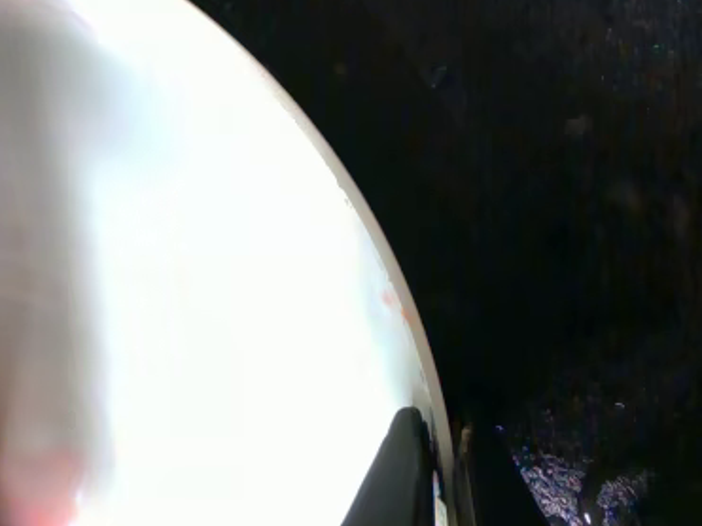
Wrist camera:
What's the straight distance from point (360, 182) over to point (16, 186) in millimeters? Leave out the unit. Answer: 67
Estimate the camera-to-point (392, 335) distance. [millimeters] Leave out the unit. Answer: 102
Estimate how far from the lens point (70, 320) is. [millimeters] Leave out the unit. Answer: 122
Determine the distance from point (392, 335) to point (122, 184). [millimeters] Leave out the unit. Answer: 55
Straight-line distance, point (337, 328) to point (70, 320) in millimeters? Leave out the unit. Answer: 53
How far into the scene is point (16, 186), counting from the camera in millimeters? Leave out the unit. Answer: 121
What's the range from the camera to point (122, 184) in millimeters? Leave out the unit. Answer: 113
